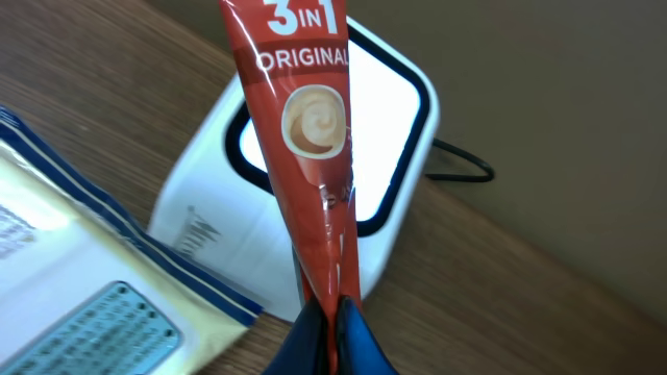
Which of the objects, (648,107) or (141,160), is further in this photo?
(648,107)

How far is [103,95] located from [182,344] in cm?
13.8

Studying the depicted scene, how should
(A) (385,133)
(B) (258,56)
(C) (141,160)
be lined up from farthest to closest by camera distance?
(C) (141,160), (A) (385,133), (B) (258,56)

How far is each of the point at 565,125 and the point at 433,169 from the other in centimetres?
9.2

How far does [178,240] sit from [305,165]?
0.279 feet

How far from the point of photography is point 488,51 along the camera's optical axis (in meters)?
0.197

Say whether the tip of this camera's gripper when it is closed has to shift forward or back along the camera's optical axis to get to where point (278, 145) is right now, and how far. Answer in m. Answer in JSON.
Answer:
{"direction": "back", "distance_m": 0.020}

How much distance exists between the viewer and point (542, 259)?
30.5 cm

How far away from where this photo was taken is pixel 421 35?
0.201 meters

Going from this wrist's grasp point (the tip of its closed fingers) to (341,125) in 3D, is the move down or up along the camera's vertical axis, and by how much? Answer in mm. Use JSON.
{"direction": "up", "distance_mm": 49}

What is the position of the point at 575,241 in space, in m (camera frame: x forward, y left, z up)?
(0.286, -0.209, -0.046)

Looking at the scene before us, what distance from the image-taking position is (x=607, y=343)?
296 millimetres

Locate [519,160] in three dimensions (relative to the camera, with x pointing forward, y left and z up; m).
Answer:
(0.244, -0.137, 0.019)

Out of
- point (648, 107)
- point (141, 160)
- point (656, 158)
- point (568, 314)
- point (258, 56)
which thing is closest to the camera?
point (258, 56)

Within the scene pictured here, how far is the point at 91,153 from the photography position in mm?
164

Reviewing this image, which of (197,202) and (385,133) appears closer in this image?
(197,202)

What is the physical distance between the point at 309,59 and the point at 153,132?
5.73 inches

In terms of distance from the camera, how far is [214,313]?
145 millimetres

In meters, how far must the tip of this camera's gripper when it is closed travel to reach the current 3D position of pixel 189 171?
0.069

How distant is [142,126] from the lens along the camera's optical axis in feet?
0.600

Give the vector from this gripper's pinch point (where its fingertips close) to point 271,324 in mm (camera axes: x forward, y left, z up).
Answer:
(71, 29, -33)

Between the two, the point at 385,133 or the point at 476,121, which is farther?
the point at 476,121

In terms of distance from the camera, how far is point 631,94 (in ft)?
0.628

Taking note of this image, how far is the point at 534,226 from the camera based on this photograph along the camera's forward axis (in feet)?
0.937

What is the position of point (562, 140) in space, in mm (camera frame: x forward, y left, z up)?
(223, -154, 31)
